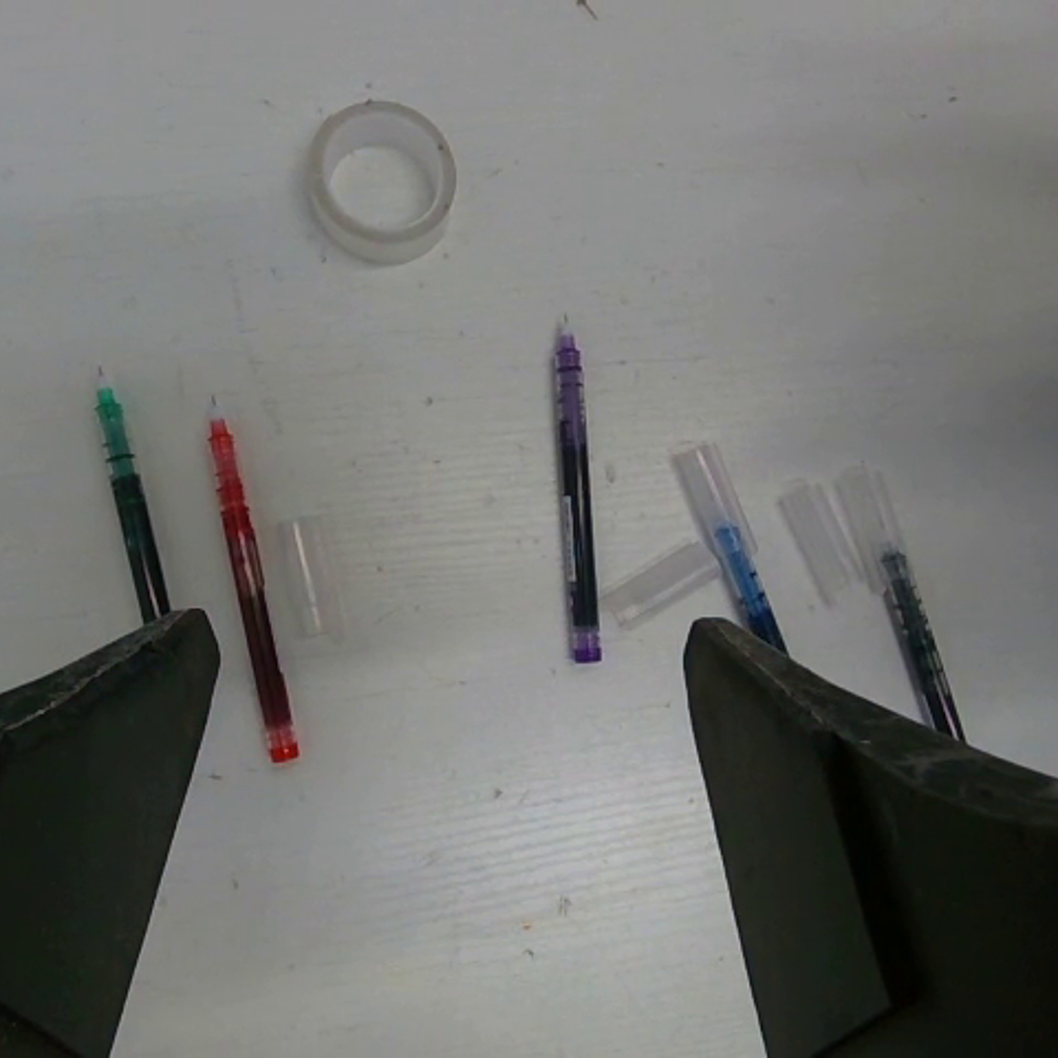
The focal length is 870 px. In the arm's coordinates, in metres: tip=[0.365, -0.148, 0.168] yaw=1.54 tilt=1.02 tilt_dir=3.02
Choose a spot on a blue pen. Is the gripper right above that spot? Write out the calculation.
Blue pen: at (702, 472)
Going straight down, the gripper lands at: (396, 643)
Error right in the image ≈ 0.110 m
Error up in the image ≈ 0.062 m
Image right, in the arm's axes = (cos(yaw), sin(yaw)) = (cos(1.54), sin(1.54)) = (0.031, 1.000)
Image up, in the arm's axes = (-sin(yaw), cos(yaw)) = (-1.000, 0.031)
Move = error right × image right + error up × image up = 0.110 × (0.031, 1.000) + 0.062 × (-1.000, 0.031) = (-0.059, 0.112) m
New position = tip + move = (0.365, -0.148) + (-0.059, 0.112) = (0.306, -0.036) m
Length of the move = √((-0.059)² + 0.112²) = 0.127 m
Lined up (within 0.02 m)? 0.127 ≥ 0.02, so no
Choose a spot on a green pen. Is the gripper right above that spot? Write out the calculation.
Green pen: at (128, 494)
Going straight down, the gripper lands at: (396, 643)
Error right in the image ≈ -0.089 m
Error up in the image ≈ 0.048 m
Image right, in the arm's axes = (cos(yaw), sin(yaw)) = (cos(1.54), sin(1.54)) = (0.031, 1.000)
Image up, in the arm's axes = (-sin(yaw), cos(yaw)) = (-1.000, 0.031)
Move = error right × image right + error up × image up = -0.089 × (0.031, 1.000) + 0.048 × (-1.000, 0.031) = (-0.051, -0.088) m
New position = tip + move = (0.365, -0.148) + (-0.051, -0.088) = (0.314, -0.236) m
Length of the move = √((-0.051)² + (-0.088)²) = 0.102 m
Lined up (within 0.02 m)? 0.102 ≥ 0.02, so no
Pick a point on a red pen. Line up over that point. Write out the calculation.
Red pen: at (241, 538)
Going straight down, the gripper lands at: (396, 643)
Error right in the image ≈ -0.052 m
Error up in the image ≈ 0.034 m
Image right, in the arm's axes = (cos(yaw), sin(yaw)) = (cos(1.54), sin(1.54)) = (0.031, 1.000)
Image up, in the arm's axes = (-sin(yaw), cos(yaw)) = (-1.000, 0.031)
Move = error right × image right + error up × image up = -0.052 × (0.031, 1.000) + 0.034 × (-1.000, 0.031) = (-0.036, -0.051) m
New position = tip + move = (0.365, -0.148) + (-0.036, -0.051) = (0.329, -0.199) m
Length of the move = √((-0.036)² + (-0.051)²) = 0.062 m
Lined up to begin with (within 0.02 m)? 0.062 ≥ 0.02, so no
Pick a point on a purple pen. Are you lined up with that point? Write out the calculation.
Purple pen: at (574, 463)
Going straight down, the gripper lands at: (396, 643)
Error right in the image ≈ 0.061 m
Error up in the image ≈ 0.063 m
Image right, in the arm's axes = (cos(yaw), sin(yaw)) = (cos(1.54), sin(1.54)) = (0.031, 1.000)
Image up, in the arm's axes = (-sin(yaw), cos(yaw)) = (-1.000, 0.031)
Move = error right × image right + error up × image up = 0.061 × (0.031, 1.000) + 0.063 × (-1.000, 0.031) = (-0.061, 0.063) m
New position = tip + move = (0.365, -0.148) + (-0.061, 0.063) = (0.304, -0.085) m
Length of the move = √((-0.061)² + 0.063²) = 0.088 m
Lined up (within 0.02 m)? 0.088 ≥ 0.02, so no
